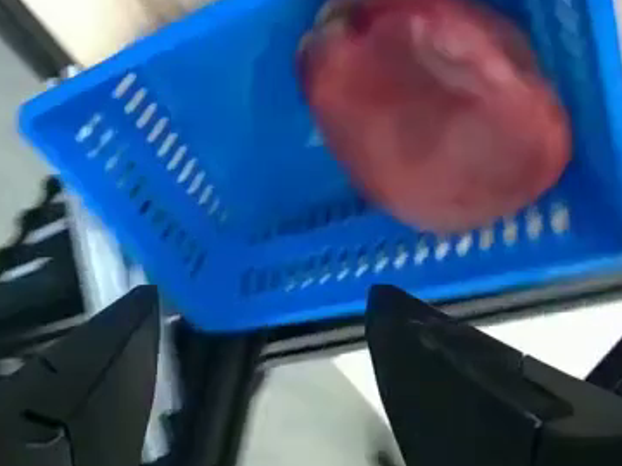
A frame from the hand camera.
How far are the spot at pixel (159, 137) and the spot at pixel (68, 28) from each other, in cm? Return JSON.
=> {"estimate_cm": 5}
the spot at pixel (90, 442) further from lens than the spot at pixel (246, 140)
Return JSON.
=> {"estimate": false}
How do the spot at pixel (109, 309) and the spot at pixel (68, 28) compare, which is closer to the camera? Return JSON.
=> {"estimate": "spot at pixel (109, 309)"}
